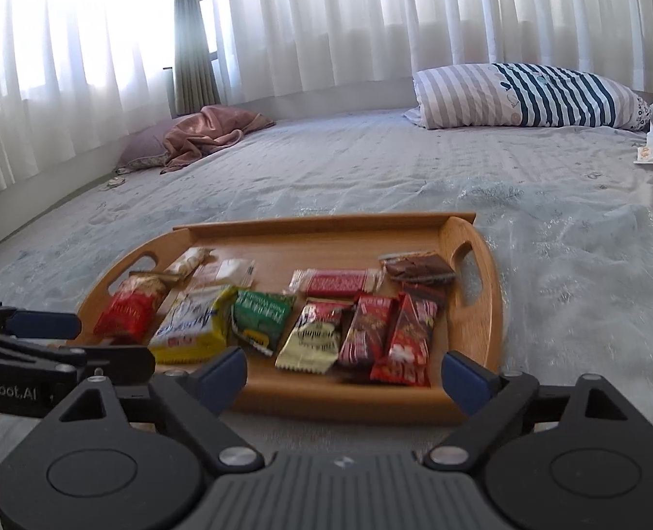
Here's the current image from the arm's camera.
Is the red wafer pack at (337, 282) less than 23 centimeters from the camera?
No.
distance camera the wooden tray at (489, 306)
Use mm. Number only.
208
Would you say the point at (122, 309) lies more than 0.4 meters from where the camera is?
No.
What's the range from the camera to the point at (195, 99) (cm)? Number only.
149.4
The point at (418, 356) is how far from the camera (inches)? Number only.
7.8
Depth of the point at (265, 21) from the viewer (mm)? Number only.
1390
